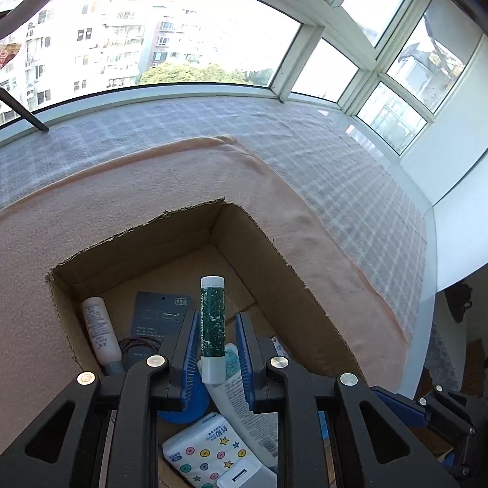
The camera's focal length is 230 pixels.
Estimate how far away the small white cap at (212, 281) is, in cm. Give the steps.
Physical size ≈ 1.2 cm
Edges: (200, 282), (224, 281)
Size in pixels = √((224 - 200)² + (282 - 281)²) = 24 px
Depth = focal length · physical size / size in pixels = 230 · 1.2 / 24 = 11.5 cm
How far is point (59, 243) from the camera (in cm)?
20.0
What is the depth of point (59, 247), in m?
0.198
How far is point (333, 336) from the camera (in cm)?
17.2
